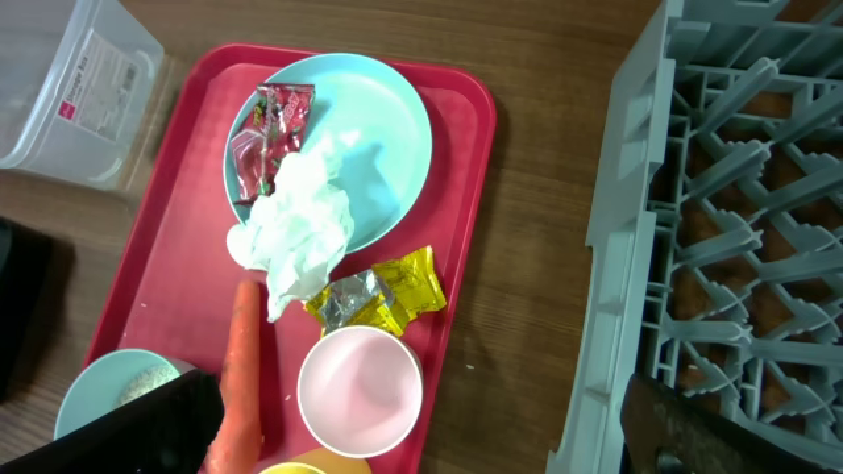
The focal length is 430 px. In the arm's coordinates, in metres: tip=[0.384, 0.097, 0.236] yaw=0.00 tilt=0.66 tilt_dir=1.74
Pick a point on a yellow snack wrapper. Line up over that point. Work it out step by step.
Yellow snack wrapper: at (393, 304)
Where the gripper would land: (458, 350)
Offset right in the image ~ -0.040 m
Offset up in the image ~ 0.032 m
Image right, in the arm's axes = (cos(yaw), sin(yaw)) = (cos(0.00), sin(0.00)) = (1.000, 0.000)
Image up, in the arm's axes = (-sin(yaw), cos(yaw)) = (0.000, 1.000)
Move = offset right * image right + offset up * image up = -0.040 * (1.000, 0.000) + 0.032 * (0.000, 1.000) = (-0.040, 0.032) m
Target = tip + move = (0.384, 0.097) + (-0.040, 0.032) = (0.344, 0.129) m
Distance to move = sqrt((-0.040)**2 + 0.032**2) = 0.051 m
Already lined up (within 0.02 m)? 0.051 >= 0.02, so no
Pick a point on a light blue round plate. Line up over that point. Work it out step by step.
Light blue round plate: at (366, 100)
Where the gripper would land: (458, 350)
Offset right in the image ~ -0.078 m
Offset up in the image ~ 0.214 m
Image right, in the arm's axes = (cos(yaw), sin(yaw)) = (cos(0.00), sin(0.00)) = (1.000, 0.000)
Image up, in the arm's axes = (-sin(yaw), cos(yaw)) = (0.000, 1.000)
Move = offset right * image right + offset up * image up = -0.078 * (1.000, 0.000) + 0.214 * (0.000, 1.000) = (-0.078, 0.214) m
Target = tip + move = (0.384, 0.097) + (-0.078, 0.214) = (0.306, 0.311) m
Distance to move = sqrt((-0.078)**2 + 0.214**2) = 0.228 m
Already lined up (within 0.02 m)? 0.228 >= 0.02, so no
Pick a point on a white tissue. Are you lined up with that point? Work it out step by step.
White tissue: at (287, 242)
Where the gripper would land: (458, 350)
Offset right in the image ~ -0.124 m
Offset up in the image ~ 0.078 m
Image right, in the arm's axes = (cos(yaw), sin(yaw)) = (cos(0.00), sin(0.00)) = (1.000, 0.000)
Image up, in the arm's axes = (-sin(yaw), cos(yaw)) = (0.000, 1.000)
Move = offset right * image right + offset up * image up = -0.124 * (1.000, 0.000) + 0.078 * (0.000, 1.000) = (-0.124, 0.078) m
Target = tip + move = (0.384, 0.097) + (-0.124, 0.078) = (0.260, 0.175) m
Distance to move = sqrt((-0.124)**2 + 0.078**2) = 0.146 m
Lined up (within 0.02 m)? 0.146 >= 0.02, so no
